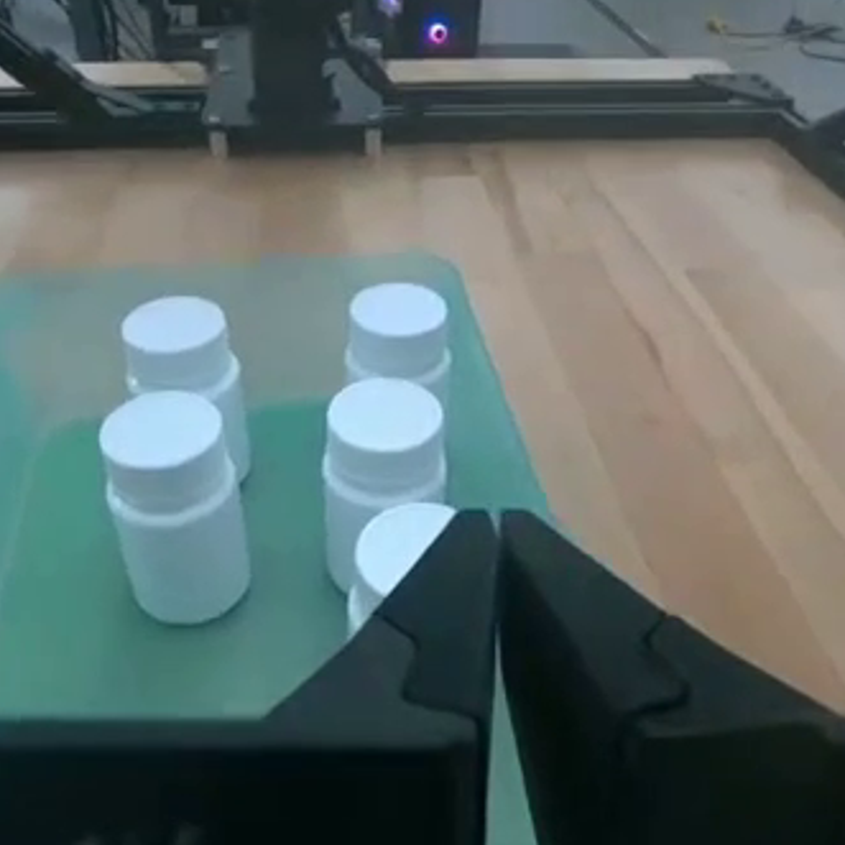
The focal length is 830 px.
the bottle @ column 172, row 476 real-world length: 77 millimetres
